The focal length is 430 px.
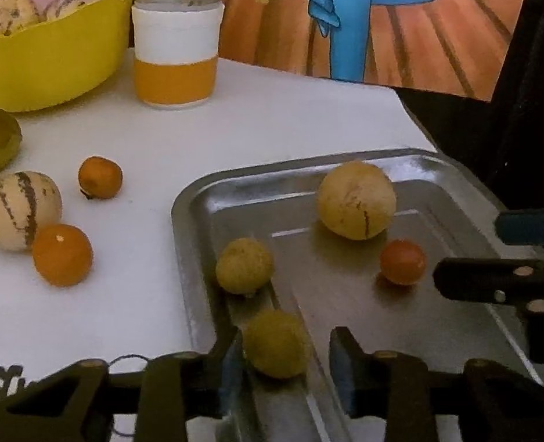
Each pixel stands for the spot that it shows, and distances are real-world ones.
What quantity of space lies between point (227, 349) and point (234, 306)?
0.086m

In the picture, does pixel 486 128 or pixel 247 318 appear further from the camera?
pixel 486 128

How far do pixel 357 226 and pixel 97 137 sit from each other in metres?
0.222

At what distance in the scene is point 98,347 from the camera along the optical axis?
17.9cm

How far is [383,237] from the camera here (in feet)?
0.835

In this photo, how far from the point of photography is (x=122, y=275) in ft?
0.709

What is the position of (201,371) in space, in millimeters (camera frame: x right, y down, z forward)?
(-19, 39, 107)

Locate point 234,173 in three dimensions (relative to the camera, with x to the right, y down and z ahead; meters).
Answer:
(-0.024, -0.030, 0.275)

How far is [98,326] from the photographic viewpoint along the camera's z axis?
18.8cm

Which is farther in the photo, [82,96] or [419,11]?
[419,11]

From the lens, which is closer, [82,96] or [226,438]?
[226,438]

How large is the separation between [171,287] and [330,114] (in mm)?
256

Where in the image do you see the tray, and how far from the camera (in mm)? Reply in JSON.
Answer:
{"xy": [190, 247], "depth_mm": 225}

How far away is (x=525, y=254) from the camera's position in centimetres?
23.4

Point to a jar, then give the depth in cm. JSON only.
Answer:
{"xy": [175, 46], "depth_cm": 33.8}

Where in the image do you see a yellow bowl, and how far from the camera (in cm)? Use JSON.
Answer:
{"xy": [44, 61], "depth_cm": 30.0}

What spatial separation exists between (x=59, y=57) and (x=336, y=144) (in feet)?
0.806

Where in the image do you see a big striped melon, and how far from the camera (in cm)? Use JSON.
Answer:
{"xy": [356, 200], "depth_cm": 23.1}

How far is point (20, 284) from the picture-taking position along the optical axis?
200 mm

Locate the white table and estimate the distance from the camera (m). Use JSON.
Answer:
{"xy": [283, 120], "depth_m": 0.379}

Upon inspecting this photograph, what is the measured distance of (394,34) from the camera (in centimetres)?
69.5

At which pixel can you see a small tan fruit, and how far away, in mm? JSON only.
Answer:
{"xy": [276, 342], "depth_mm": 168}

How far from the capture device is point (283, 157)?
1.076ft
